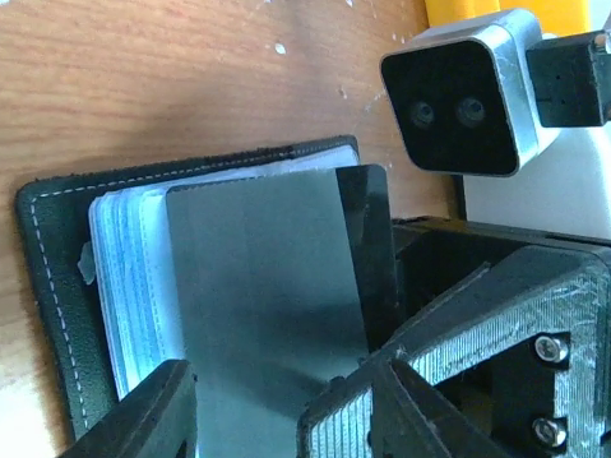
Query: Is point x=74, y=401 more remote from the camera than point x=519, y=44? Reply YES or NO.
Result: NO.
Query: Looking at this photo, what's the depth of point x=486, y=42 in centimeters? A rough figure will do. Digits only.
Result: 13
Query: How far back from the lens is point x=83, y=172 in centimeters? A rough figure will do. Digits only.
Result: 12
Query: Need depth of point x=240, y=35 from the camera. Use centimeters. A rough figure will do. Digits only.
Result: 17
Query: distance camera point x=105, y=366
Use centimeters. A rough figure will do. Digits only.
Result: 12
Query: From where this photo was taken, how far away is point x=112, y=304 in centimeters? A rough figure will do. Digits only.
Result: 11
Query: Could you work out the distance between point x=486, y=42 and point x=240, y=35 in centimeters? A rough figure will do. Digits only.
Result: 8
